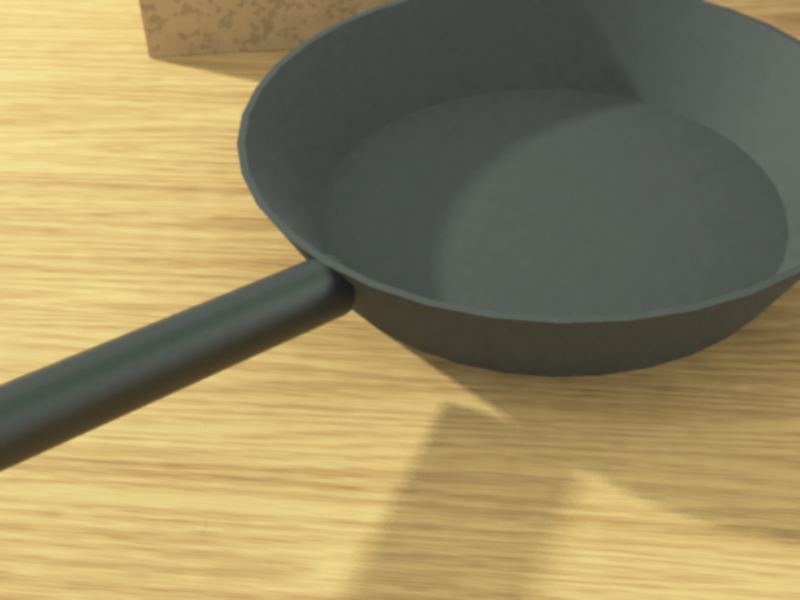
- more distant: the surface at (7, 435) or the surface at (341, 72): the surface at (341, 72)
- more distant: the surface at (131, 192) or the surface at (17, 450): the surface at (131, 192)
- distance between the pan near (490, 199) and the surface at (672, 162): 81 mm
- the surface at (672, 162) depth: 521 mm
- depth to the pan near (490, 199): 505 mm
